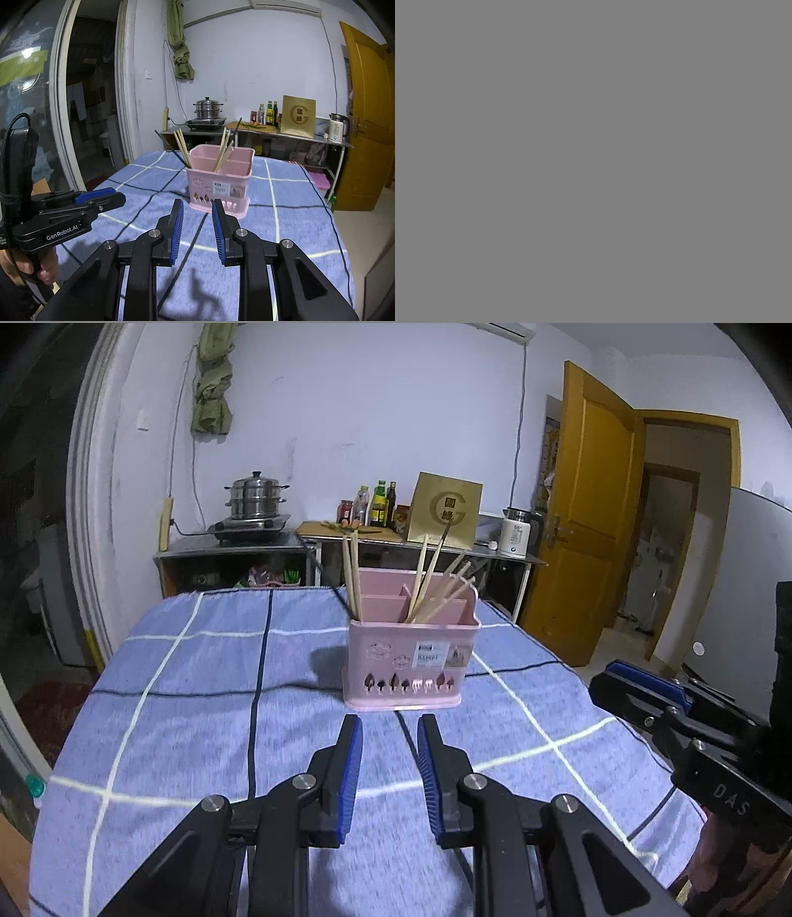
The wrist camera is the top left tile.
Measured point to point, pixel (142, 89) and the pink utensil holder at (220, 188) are 1.24 m apart.
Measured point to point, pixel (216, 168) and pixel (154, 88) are 1.29 m apart.
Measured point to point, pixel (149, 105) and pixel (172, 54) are 0.75 m apart.
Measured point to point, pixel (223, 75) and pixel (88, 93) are 2.58 m apart.
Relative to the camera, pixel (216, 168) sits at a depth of 0.34 m.
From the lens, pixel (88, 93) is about 2.20 m away.
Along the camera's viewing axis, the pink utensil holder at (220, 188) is 0.32 m out.
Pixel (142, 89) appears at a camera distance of 1.17 m.
